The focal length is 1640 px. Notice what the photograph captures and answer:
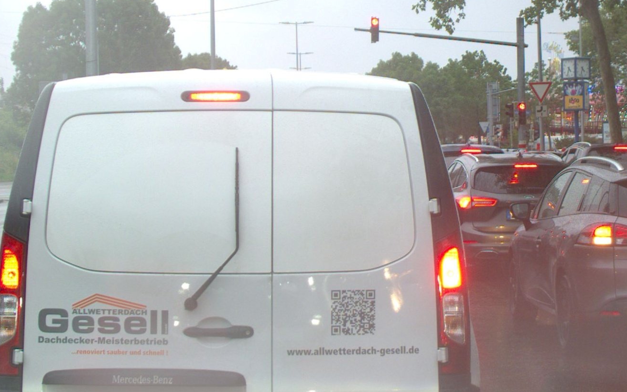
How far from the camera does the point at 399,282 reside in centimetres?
553

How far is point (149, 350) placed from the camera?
18.1 ft

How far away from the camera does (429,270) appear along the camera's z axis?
5514mm

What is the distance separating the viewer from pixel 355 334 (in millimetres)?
5513

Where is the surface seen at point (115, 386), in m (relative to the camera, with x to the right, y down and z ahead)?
(-0.66, 0.63, 5.51)

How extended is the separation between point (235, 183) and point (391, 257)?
580 millimetres

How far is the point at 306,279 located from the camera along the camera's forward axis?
5479 millimetres

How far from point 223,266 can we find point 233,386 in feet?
1.30

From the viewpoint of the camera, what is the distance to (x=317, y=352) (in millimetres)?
5480

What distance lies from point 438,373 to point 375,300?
32 centimetres

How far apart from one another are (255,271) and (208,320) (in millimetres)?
226

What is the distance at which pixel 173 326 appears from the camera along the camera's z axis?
5.50m

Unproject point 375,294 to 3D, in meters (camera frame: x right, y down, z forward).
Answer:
(0.21, 0.33, 5.52)

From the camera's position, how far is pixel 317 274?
5493mm

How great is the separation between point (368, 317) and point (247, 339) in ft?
1.35

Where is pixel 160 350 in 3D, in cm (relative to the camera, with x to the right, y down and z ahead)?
(-51, 51, 548)

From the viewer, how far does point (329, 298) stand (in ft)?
18.0

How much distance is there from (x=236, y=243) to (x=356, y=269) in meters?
0.41
